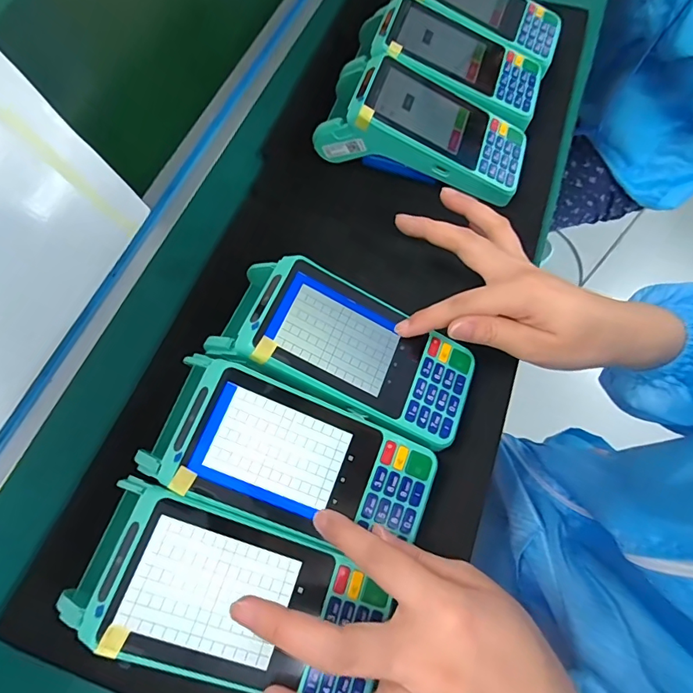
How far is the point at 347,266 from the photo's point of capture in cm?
37.1

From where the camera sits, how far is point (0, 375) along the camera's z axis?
0.328m

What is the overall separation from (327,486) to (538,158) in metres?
0.325

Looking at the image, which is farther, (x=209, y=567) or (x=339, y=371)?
(x=339, y=371)

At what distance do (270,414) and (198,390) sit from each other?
0.042 m

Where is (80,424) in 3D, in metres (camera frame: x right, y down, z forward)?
(-0.197, 0.058, 0.341)

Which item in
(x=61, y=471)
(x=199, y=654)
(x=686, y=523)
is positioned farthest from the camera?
(x=61, y=471)

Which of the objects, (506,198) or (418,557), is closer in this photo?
(418,557)

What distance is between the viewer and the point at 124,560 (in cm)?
22.5

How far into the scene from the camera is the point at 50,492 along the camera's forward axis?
0.327m

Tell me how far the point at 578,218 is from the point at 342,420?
68.5 cm

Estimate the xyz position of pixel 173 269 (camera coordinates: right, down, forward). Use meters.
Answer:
(-0.141, -0.063, 0.374)

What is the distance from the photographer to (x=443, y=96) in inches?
15.04

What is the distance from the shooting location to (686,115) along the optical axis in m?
0.637

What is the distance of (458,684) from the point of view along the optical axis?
20.0cm

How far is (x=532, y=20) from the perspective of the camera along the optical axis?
1.407 ft

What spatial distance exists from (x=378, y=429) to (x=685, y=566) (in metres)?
0.172

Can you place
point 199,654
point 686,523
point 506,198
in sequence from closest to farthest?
point 199,654, point 686,523, point 506,198

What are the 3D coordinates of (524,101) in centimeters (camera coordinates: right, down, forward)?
(15.3, -21.0, 39.5)

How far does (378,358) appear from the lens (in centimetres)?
29.4

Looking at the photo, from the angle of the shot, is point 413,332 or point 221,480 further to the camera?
point 413,332

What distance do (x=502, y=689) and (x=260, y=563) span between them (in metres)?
0.127

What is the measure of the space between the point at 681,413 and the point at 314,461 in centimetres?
25.7
